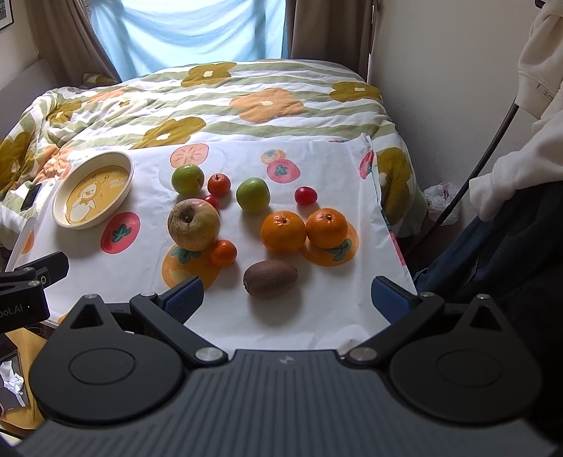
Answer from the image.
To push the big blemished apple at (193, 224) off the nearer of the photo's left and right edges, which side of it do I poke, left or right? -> right
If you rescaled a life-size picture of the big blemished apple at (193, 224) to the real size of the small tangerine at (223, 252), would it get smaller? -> yes
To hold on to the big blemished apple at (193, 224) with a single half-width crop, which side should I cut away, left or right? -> right
